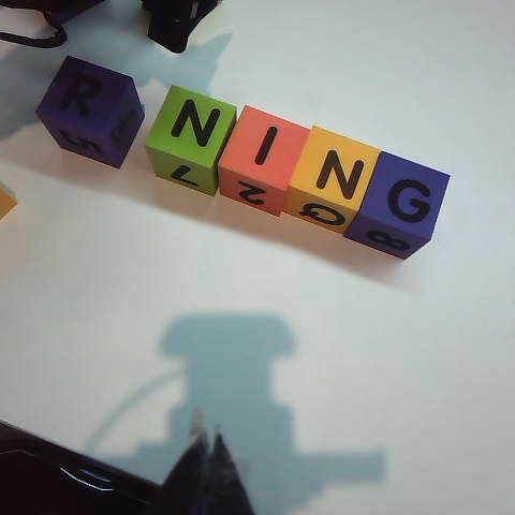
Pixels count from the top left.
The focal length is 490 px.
Input: How wide do my fingers need to spread to hold the orange block at (262, 152) (inches)?
Output: The orange block at (262, 152) is approximately 2.0 in in width.
Input: How wide do my fingers need to spread to hold the green cube at (192, 126) (inches)?
Output: The green cube at (192, 126) is approximately 2.0 in in width.
Input: What distance separates the orange block at (262, 152) from the camera (inches)?
Output: The camera depth at the orange block at (262, 152) is 13.3 in.
Input: Camera distance of the green cube at (192, 126) (inches)?
Output: In camera coordinates, the green cube at (192, 126) has a depth of 13.5 in.
Input: For the log: distance between the orange block at (262, 152) and the green cube at (192, 126) (inches)?
Output: The vector from the orange block at (262, 152) to the green cube at (192, 126) has a length of 2.1 in.
Input: Need depth of the purple end block at (90, 109) from the camera. [inches]
Output: The purple end block at (90, 109) sits 13.4 in from the camera.
